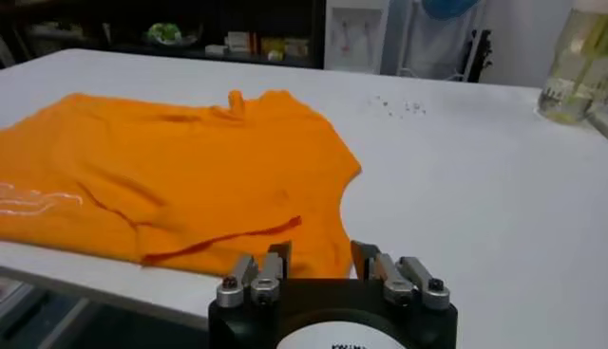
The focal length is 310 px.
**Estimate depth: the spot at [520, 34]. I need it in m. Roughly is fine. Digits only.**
1.68

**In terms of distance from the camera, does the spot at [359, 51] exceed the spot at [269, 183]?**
Yep

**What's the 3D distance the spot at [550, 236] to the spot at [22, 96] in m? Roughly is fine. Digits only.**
0.87

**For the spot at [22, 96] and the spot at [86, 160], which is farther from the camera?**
spot at [22, 96]

